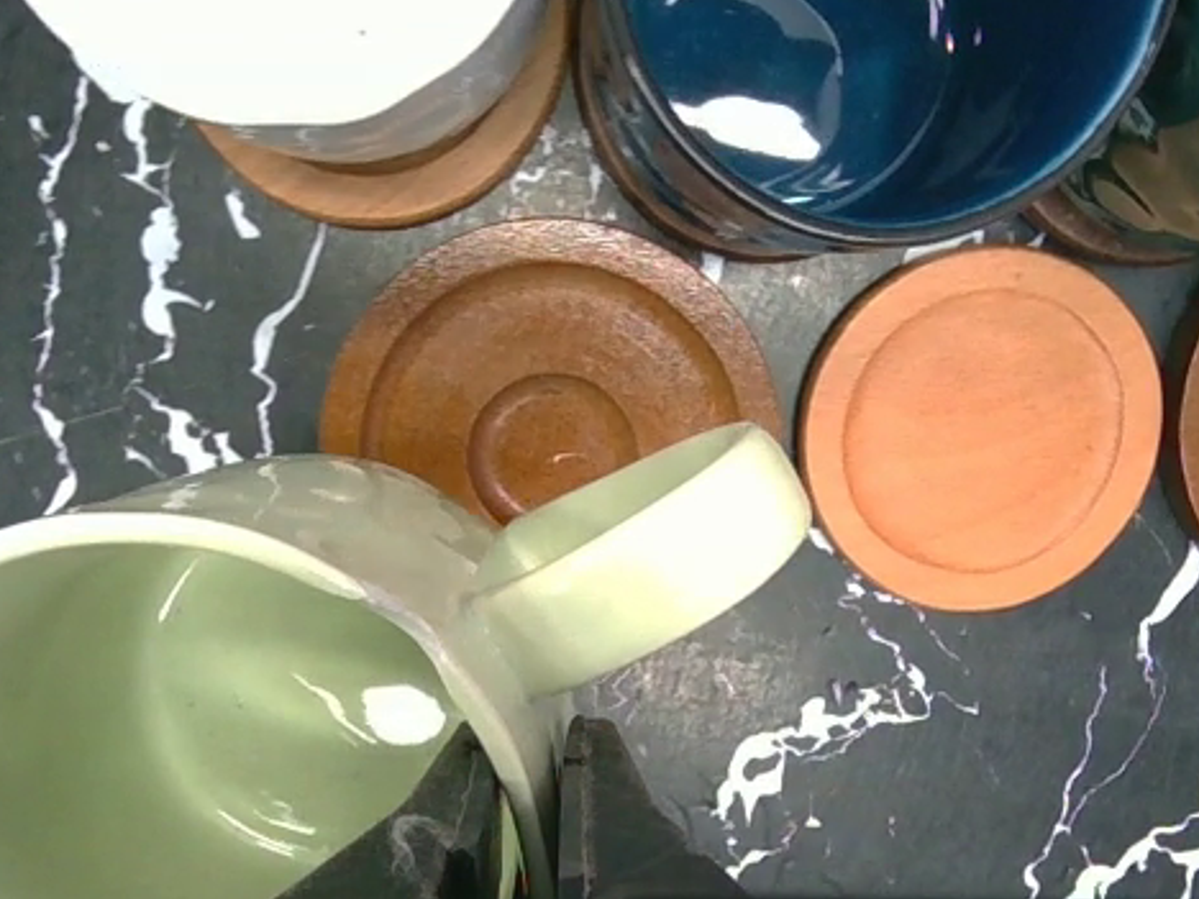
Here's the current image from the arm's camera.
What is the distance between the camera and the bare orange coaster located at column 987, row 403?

About 270 millimeters.

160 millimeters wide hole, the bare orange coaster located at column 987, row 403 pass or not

Yep.

